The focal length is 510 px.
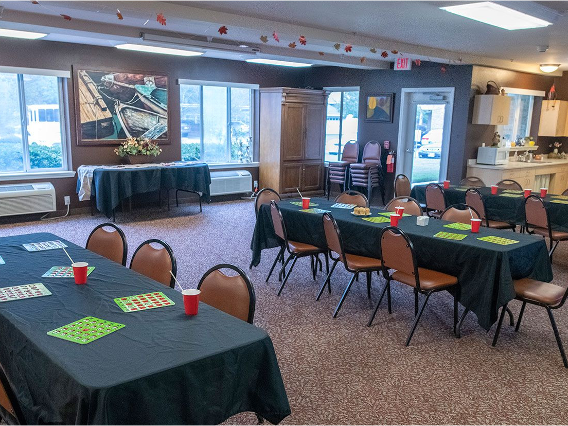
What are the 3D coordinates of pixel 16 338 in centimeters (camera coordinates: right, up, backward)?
(-111, -52, -209)

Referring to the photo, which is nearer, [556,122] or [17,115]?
[17,115]

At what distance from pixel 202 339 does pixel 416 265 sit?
1.88m

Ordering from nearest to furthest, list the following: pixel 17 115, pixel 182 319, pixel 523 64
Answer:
pixel 182 319
pixel 17 115
pixel 523 64

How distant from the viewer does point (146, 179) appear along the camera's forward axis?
7534 millimetres

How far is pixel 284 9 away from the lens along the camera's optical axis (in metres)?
4.68

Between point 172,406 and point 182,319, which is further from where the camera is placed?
point 182,319

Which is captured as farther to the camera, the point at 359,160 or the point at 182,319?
the point at 359,160

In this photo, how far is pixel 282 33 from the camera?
5442 millimetres

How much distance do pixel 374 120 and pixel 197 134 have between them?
3.24 meters

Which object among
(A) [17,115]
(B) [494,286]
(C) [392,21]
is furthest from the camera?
(A) [17,115]

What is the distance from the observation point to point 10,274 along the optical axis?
9.04 ft

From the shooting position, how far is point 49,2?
437cm

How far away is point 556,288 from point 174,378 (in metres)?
2.85

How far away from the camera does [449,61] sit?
299 inches

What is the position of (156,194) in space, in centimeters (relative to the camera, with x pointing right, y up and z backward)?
(-215, 32, -848)

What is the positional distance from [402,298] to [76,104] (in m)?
5.60

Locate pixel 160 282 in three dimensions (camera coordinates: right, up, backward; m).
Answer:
(-0.74, -0.42, -3.04)

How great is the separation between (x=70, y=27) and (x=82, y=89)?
2.09m

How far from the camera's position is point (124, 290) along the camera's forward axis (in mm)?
2566

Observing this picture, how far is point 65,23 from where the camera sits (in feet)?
18.0

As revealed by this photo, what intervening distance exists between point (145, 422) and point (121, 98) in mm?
6954

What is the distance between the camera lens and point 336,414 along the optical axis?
8.86 feet
